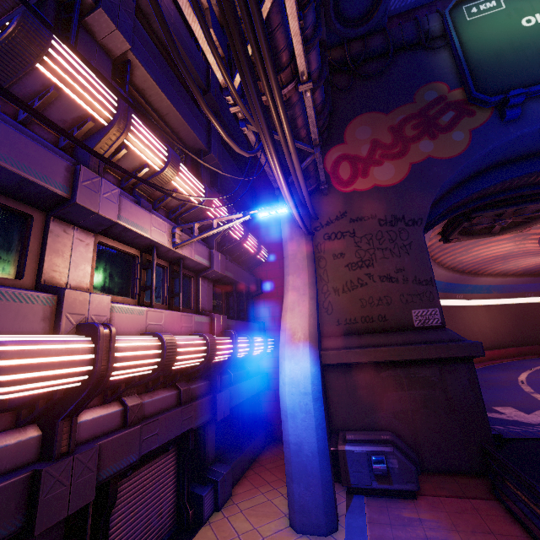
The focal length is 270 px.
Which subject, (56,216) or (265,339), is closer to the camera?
(56,216)

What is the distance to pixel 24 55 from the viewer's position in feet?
12.8

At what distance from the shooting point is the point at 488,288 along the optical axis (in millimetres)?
39906

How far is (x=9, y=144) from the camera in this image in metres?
3.89

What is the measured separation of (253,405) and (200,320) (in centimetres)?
670

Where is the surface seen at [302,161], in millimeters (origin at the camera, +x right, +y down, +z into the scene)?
(1229, -4103, 10219)

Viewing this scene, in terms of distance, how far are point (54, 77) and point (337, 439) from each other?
11.3 meters

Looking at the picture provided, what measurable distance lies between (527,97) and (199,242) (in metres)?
13.9

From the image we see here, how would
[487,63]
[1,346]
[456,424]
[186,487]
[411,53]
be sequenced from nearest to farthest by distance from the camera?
[1,346] < [186,487] < [456,424] < [487,63] < [411,53]

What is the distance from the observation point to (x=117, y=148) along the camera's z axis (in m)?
5.77

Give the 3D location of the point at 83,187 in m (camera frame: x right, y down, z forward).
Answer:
(-3.31, -1.46, 4.79)

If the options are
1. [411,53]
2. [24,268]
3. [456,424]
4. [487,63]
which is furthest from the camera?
[411,53]

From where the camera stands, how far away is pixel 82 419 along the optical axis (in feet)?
15.2

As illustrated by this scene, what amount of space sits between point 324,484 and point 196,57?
14.8m

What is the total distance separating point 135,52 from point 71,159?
4.03m

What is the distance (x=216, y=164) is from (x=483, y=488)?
13.8 meters

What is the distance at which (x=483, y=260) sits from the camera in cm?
3138

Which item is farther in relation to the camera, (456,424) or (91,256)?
(456,424)

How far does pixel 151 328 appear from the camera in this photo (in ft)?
20.1

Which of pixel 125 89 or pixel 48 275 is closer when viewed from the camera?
pixel 48 275

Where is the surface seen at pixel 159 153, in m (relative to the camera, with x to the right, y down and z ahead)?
(-2.64, -2.78, 6.43)

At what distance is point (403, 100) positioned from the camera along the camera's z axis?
1243 cm

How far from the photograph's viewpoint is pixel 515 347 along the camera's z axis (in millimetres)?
39562
